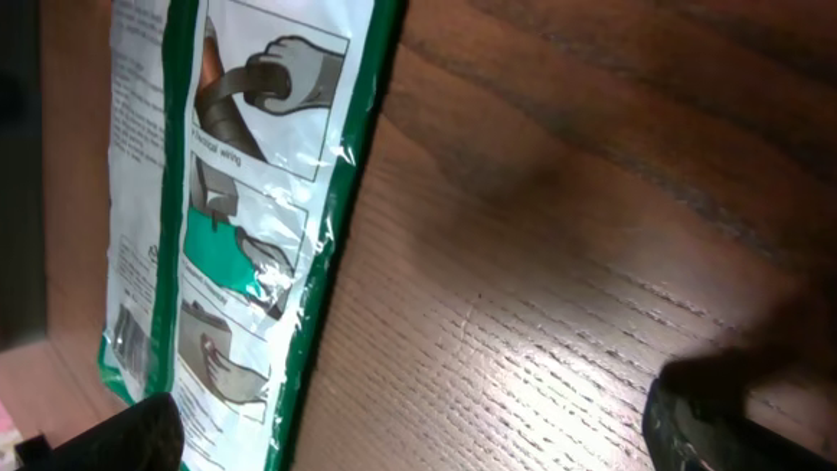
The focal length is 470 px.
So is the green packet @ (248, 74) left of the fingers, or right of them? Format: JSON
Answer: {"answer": "left"}
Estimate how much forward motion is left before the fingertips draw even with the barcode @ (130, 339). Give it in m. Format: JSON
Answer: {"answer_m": 0.114}
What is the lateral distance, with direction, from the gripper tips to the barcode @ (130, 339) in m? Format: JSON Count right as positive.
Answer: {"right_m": -0.133}
